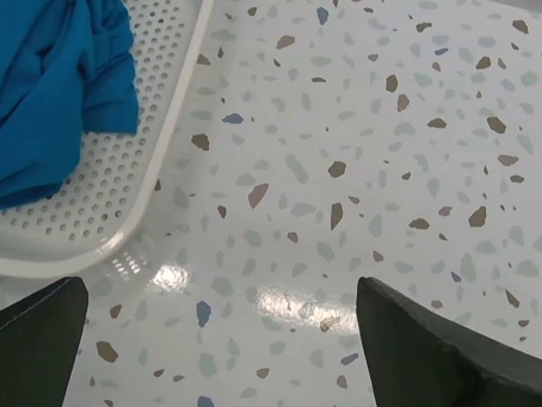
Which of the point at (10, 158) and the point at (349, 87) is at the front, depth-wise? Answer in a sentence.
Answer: Of the point at (10, 158) and the point at (349, 87), the shallower in depth is the point at (10, 158).
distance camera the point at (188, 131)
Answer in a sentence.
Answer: In this image, the depth of the point at (188, 131) is roughly 17.2 inches.
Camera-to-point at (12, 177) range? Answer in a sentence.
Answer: The scene depth at the point at (12, 177) is 13.7 inches.
